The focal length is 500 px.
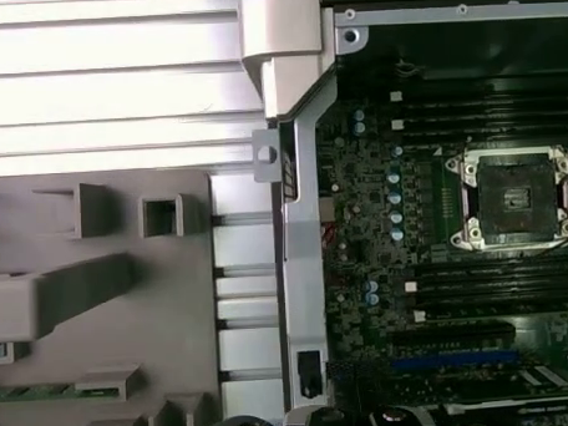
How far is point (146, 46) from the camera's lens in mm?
387

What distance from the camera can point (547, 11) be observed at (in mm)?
204

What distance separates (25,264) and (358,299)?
25.2 cm

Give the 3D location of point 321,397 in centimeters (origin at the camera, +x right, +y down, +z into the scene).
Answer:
(1.7, 7.9, 21.5)

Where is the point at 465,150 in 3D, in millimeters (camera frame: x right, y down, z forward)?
(134, -46, 353)

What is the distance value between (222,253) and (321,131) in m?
0.12

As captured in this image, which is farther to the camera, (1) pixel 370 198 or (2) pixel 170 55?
(2) pixel 170 55

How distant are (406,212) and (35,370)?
0.30 m

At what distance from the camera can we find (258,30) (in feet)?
0.70

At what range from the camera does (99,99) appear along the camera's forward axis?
390mm

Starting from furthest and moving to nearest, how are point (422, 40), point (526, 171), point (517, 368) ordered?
point (526, 171) → point (517, 368) → point (422, 40)

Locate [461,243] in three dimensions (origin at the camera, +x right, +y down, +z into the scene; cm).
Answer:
(13.0, 2.2, 35.5)

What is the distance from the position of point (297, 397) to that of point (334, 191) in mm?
177

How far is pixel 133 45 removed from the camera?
387 millimetres

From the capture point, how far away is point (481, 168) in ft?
1.15

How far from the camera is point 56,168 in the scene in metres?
0.39

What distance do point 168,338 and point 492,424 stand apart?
30.9 centimetres

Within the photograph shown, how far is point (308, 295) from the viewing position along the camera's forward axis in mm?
213

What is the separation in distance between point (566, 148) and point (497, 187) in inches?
2.34

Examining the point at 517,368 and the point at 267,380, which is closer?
the point at 517,368

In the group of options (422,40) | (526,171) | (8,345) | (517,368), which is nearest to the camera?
(422,40)

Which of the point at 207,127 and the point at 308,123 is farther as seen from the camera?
the point at 207,127

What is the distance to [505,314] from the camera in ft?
1.16
